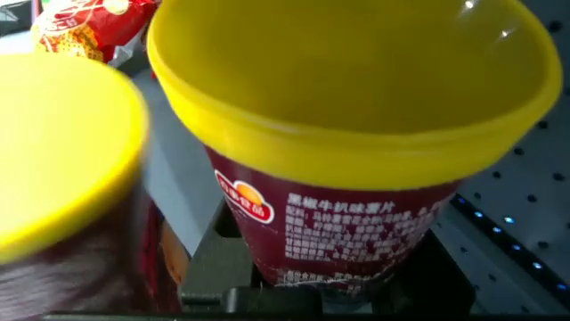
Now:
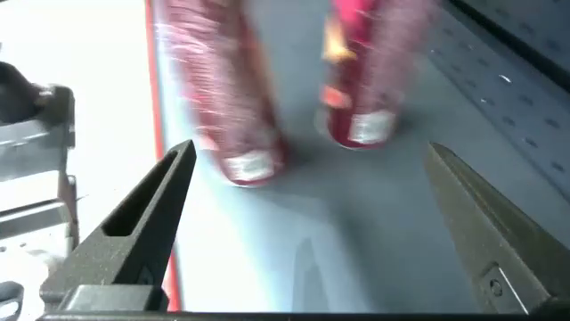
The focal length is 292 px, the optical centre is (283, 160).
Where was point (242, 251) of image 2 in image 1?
out of view
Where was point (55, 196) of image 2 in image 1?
out of view
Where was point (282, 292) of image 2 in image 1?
out of view
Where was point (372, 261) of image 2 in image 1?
out of view
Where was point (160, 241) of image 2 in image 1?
on the gripper
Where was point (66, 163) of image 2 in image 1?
out of view
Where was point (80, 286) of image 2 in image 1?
on the gripper
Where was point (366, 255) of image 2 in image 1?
out of view
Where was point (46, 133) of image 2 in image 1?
out of view
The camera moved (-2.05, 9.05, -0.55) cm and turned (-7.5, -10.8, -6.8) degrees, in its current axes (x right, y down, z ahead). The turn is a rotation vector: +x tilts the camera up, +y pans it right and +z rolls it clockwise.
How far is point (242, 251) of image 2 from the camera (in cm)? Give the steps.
Same point in image 1: out of view, so can't triangulate
Estimated depth ~ 22.3 cm
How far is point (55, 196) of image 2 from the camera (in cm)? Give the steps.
Same point in image 1: out of view, so can't triangulate
Estimated depth ~ 41.9 cm
